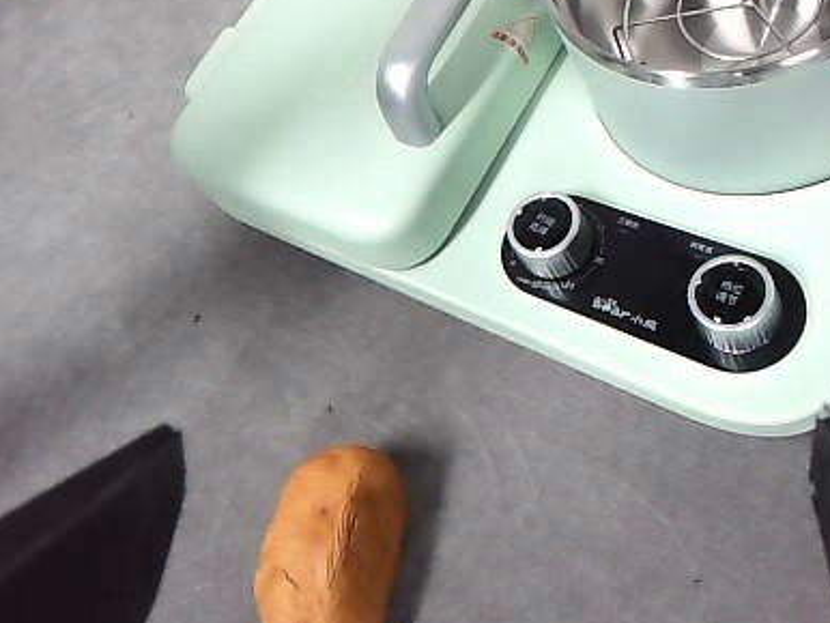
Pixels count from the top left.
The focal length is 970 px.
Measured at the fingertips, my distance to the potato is 30.3 centimeters.
